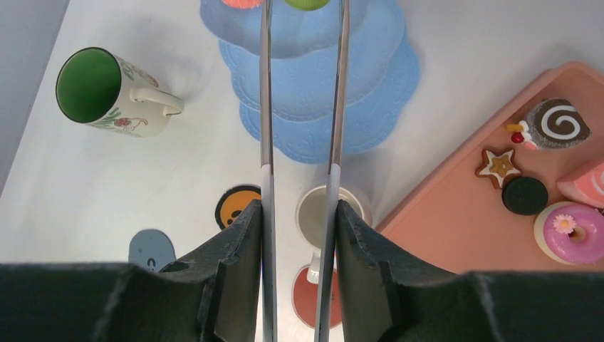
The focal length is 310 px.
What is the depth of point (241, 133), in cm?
46.6
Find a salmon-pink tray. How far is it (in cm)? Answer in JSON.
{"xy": [451, 224], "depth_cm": 38.6}
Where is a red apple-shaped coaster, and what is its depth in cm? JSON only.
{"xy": [307, 315], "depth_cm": 42.5}
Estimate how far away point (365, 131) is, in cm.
41.9
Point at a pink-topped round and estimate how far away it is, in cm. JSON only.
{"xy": [569, 222], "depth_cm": 32.8}
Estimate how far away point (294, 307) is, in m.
0.43
